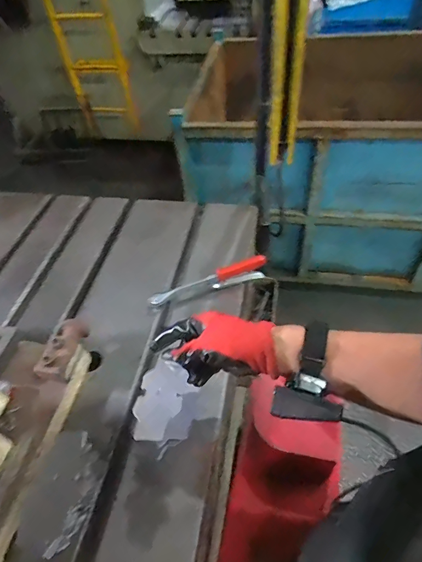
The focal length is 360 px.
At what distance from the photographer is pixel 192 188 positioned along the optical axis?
1.858 meters

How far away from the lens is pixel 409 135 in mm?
1582

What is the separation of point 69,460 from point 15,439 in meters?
0.078

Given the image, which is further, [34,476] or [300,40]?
[300,40]

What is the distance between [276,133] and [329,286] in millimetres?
1479

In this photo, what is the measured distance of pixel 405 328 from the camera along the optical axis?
219.9 centimetres

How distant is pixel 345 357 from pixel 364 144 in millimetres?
1425

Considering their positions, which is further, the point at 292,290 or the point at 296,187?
the point at 292,290

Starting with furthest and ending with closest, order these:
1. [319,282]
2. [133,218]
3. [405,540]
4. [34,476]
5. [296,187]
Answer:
[319,282], [296,187], [133,218], [34,476], [405,540]

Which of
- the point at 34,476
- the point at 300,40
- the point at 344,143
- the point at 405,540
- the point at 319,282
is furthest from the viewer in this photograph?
the point at 319,282

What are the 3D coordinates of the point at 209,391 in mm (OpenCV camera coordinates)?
(-2, 163, 531)

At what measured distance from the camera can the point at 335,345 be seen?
387 mm

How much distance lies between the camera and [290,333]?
1.287 ft

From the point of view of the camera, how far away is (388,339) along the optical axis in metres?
0.385

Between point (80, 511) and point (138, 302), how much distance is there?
1.163 feet

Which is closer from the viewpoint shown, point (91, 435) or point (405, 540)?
point (405, 540)

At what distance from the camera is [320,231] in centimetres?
192.6

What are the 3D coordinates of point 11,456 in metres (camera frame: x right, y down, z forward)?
(-0.264, 0.233, 0.479)

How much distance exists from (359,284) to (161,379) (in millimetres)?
1953

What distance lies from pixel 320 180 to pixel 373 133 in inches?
12.47

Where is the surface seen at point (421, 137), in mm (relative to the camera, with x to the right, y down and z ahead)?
(922, -627, 1580)

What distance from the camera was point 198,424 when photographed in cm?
50.9

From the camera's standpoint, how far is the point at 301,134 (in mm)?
1596
